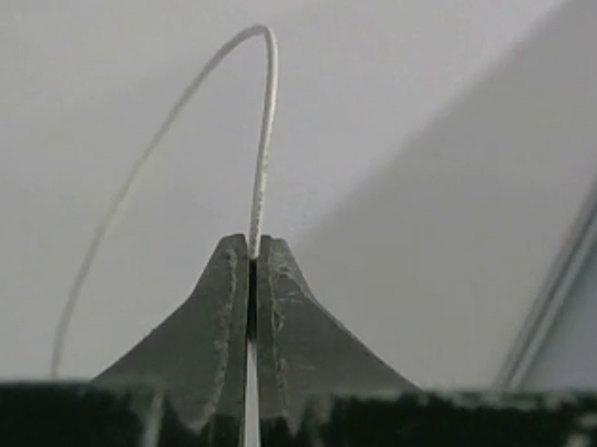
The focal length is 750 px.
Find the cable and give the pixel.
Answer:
[267, 116]

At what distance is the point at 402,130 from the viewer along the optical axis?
0.73 meters

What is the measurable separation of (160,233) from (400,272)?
30.7 centimetres

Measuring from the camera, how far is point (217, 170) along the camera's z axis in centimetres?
63.7

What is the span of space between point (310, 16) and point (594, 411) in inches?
23.53

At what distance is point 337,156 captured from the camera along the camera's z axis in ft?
2.30

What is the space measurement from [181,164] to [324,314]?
0.52 metres

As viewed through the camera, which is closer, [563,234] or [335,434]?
[335,434]

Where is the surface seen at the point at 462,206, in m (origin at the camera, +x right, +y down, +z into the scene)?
(0.182, -0.020, 0.835)

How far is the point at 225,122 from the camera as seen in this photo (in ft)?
2.02

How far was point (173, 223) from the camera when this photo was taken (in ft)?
2.10

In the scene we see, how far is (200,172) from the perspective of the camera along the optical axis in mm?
628

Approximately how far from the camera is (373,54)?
0.66m

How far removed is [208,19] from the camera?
0.56 meters

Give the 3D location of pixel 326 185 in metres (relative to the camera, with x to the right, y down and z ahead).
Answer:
(0.026, -0.037, 0.713)

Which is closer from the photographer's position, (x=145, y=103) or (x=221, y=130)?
(x=145, y=103)

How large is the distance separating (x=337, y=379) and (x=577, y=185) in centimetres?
91.7

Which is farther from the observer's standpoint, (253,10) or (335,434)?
(253,10)
